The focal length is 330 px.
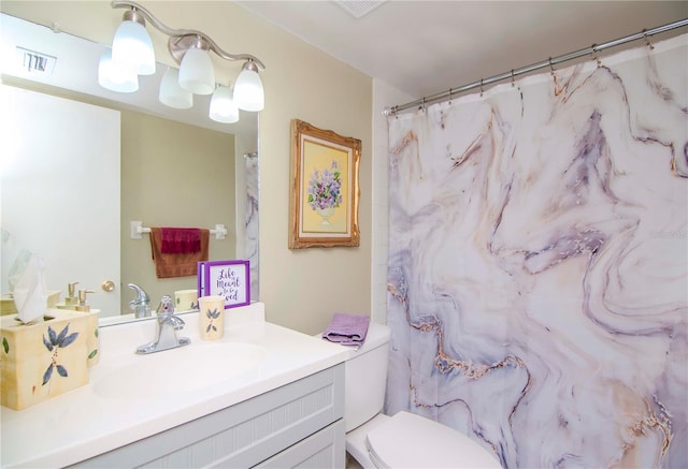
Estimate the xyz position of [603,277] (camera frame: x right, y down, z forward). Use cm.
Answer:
(101, 17, 126)

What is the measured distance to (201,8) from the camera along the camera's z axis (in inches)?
47.7

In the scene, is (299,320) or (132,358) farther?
(299,320)

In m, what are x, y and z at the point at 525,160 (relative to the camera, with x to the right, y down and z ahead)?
(0.80, -0.33, 1.44)

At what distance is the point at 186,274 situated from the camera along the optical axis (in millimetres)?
1229

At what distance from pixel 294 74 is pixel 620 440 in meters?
2.02

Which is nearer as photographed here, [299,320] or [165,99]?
[165,99]

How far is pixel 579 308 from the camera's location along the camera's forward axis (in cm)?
132

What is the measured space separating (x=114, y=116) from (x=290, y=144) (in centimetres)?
67

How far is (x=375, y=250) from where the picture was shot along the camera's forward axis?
1.97 metres

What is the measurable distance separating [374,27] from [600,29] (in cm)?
104

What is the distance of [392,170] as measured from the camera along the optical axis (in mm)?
1938

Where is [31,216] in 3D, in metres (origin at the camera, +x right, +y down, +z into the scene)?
(-0.88, -0.05, 0.92)

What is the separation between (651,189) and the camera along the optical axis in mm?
1173

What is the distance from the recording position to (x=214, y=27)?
4.11 ft

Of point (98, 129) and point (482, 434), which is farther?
point (482, 434)

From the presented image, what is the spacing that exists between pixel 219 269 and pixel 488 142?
4.42 ft

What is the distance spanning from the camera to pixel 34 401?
70 cm

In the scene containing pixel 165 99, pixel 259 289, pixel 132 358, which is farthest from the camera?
pixel 259 289

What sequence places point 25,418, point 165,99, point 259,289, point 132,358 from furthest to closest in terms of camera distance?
1. point 259,289
2. point 165,99
3. point 132,358
4. point 25,418

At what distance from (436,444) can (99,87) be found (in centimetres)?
173

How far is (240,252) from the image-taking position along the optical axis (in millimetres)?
1358

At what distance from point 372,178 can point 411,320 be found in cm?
86
